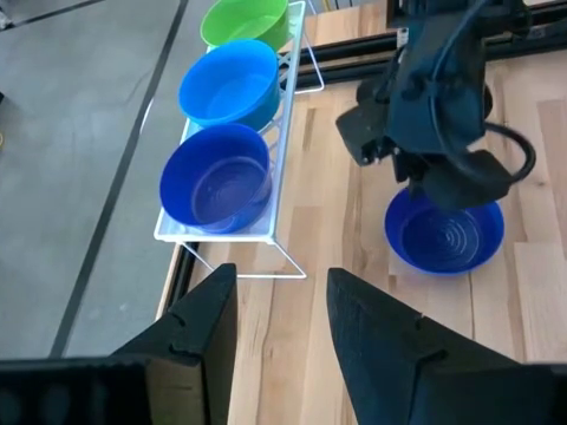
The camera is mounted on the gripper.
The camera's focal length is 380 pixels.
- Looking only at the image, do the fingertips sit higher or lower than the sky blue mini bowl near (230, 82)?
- lower
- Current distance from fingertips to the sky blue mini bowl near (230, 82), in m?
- 0.409 metres
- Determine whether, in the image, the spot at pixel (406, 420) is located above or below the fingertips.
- below
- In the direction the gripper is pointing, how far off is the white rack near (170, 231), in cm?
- 28.0 centimetres
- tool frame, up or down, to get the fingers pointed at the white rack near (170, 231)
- down
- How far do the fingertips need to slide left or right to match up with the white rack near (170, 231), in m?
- left 0.097 metres
